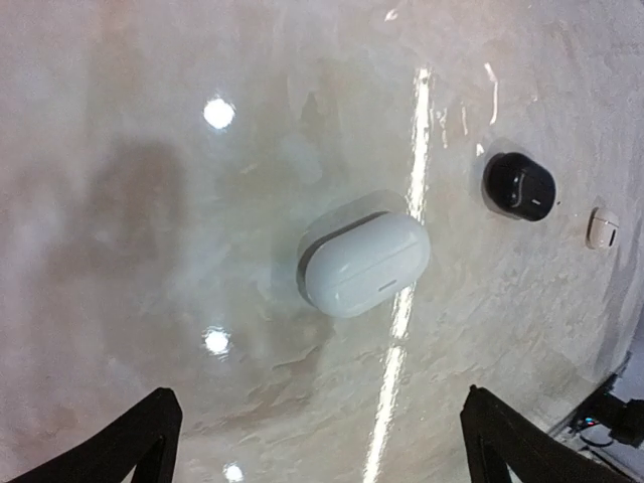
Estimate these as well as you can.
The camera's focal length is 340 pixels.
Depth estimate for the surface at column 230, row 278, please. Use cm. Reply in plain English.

The distance between the lens and the surface at column 230, row 278 is 15.3 cm.

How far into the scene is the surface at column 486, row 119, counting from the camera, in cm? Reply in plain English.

From the viewpoint of this photo, the surface at column 486, row 119 is 19.0 cm away.

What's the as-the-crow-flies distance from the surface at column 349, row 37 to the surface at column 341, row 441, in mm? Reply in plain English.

The estimated distance from the surface at column 341, row 441 to the surface at column 349, row 37 is 246 mm.

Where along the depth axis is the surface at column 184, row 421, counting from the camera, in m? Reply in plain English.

Along the camera's viewing axis, the surface at column 184, row 421 is 0.160 m out.

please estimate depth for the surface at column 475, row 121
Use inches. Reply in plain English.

The depth of the surface at column 475, row 121 is 7.3 in.

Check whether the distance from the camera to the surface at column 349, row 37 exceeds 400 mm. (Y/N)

N

